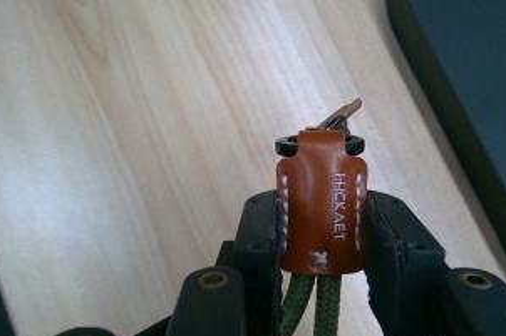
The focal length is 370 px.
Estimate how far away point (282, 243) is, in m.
0.090
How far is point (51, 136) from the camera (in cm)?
21.0
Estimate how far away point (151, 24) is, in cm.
21.9
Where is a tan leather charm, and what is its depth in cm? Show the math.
Pixel: (322, 176)
Opposite edges: (321, 131), (321, 274)
Span in the image = 274 - 131 = 143 px
Actual span ≈ 3.6 cm
Distance from the camera = focal length * actual span / span in the image = 370 * 3.6 / 143 = 9.3 cm
